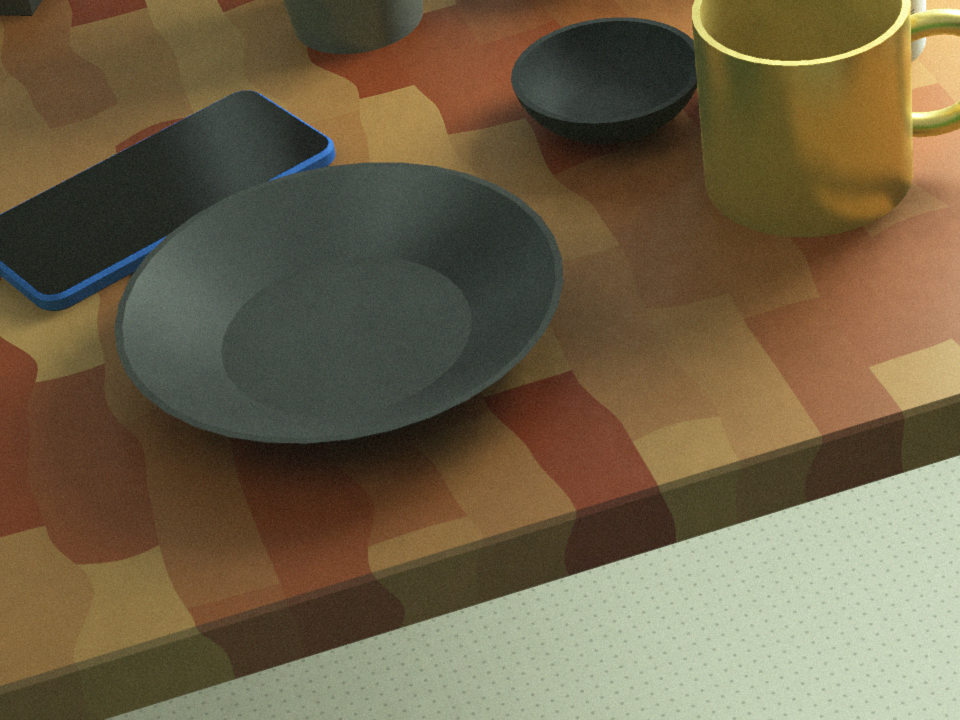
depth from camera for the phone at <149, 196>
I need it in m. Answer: 1.039 metres
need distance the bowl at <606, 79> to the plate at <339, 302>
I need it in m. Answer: 0.178 metres
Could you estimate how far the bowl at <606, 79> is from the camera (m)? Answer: 1.071 metres
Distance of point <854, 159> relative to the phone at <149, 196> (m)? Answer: 0.296 metres
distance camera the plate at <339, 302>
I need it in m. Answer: 0.973 metres
